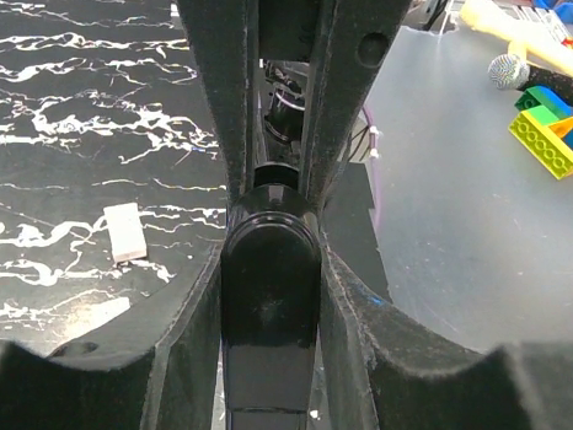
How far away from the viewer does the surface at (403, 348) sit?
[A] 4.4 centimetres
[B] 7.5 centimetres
B
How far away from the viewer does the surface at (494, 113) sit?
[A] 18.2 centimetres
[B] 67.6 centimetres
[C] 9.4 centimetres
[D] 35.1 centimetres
B
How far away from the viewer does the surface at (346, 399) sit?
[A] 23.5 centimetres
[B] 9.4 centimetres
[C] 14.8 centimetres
B
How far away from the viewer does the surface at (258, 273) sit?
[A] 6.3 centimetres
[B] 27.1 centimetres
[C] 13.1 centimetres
C
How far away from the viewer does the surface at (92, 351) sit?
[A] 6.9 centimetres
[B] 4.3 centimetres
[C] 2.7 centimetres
A
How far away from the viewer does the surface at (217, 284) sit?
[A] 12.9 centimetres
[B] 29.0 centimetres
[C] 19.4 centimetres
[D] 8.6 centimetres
A
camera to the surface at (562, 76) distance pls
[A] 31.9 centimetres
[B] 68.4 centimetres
B
